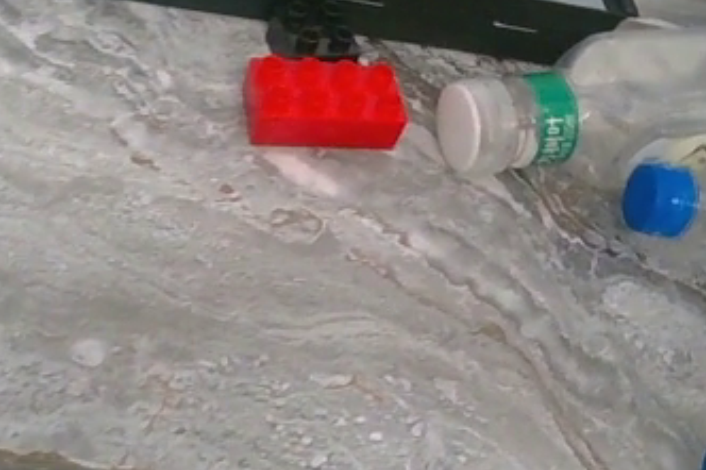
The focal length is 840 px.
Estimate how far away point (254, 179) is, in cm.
33.1
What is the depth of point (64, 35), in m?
0.346
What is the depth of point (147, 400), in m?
0.268
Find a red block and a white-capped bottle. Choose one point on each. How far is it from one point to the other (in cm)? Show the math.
Red block: pixel (307, 103), depth ≈ 33.6 cm
White-capped bottle: pixel (641, 92), depth ≈ 35.2 cm
Offset in the image plane ≈ 14.1 cm
Depth offset = 35.2 - 33.6 = 1.6 cm
Straight-line distance = sqrt(offset in the image plane^2 + depth offset^2) = sqrt(14.1^2 + 1.6^2) = 14.2 cm
